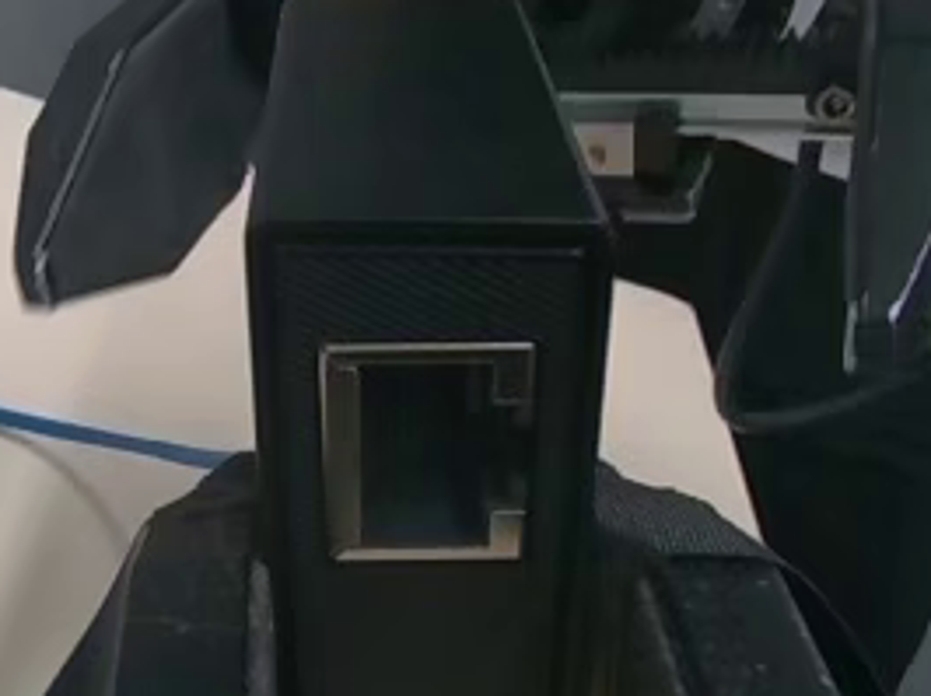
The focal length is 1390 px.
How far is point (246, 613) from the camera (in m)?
0.075
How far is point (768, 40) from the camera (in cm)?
16.7
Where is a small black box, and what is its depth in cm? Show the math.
Location: (432, 271)
Edges: (260, 473), (593, 473)
Span in the image = 593 - 260 = 333 px
Real span ≈ 1.9 cm
Depth = focal length * real span / span in the image = 1390 * 1.9 / 333 = 7.9 cm
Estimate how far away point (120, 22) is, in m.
0.151
